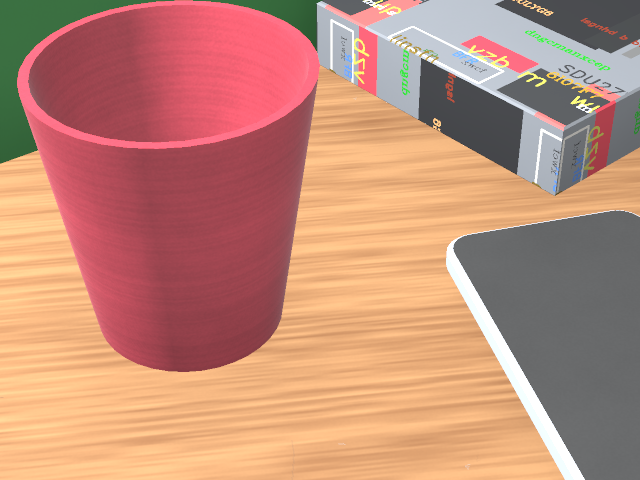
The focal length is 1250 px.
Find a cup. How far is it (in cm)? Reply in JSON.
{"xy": [177, 206], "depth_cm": 33.0}
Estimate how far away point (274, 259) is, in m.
0.365
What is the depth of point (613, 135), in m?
0.457
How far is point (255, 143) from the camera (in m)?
0.325
